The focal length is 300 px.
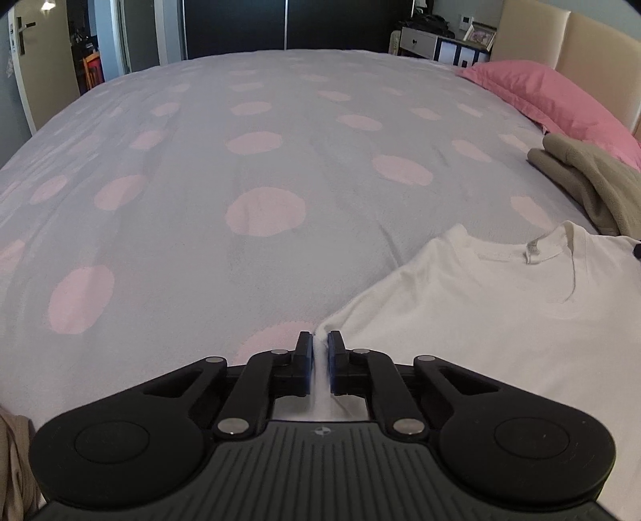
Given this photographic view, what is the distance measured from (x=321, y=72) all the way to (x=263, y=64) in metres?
0.22

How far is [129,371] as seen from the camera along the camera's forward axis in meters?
0.16

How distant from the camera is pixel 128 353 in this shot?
6.61 inches

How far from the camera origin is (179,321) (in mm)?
189

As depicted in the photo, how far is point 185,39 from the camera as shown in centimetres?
142.8

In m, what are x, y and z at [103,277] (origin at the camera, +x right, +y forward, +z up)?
(-0.189, 0.207, -0.008)

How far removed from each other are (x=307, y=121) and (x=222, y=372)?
42.6 cm

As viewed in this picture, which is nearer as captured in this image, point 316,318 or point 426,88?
point 316,318

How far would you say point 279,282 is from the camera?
21.8 centimetres

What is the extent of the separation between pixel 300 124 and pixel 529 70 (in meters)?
0.92

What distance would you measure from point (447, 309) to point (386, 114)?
0.42 m

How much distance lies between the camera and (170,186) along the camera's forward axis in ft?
0.97

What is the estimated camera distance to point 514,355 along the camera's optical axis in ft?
0.59

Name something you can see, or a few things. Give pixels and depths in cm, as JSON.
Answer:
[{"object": "white T-shirt", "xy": [501, 321], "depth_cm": 19.7}, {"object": "spotted bed cover", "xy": [261, 160], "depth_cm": 33.4}]

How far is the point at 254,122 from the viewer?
417mm

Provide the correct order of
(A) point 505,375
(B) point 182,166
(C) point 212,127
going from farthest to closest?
(C) point 212,127 > (B) point 182,166 > (A) point 505,375

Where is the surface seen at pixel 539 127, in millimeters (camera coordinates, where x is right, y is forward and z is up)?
(639, 640, 416)

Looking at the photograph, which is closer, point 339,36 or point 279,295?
point 279,295
